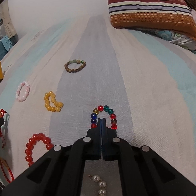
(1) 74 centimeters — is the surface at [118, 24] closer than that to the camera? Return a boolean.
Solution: true
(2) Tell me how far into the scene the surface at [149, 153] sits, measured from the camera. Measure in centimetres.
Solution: Maybe 5.3 centimeters.
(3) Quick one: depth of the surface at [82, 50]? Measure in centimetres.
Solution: Looks like 31.1 centimeters.
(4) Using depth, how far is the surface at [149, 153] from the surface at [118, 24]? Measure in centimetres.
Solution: roughly 71.5 centimeters
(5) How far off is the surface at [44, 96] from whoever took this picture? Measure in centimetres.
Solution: Maybe 19.1 centimeters.
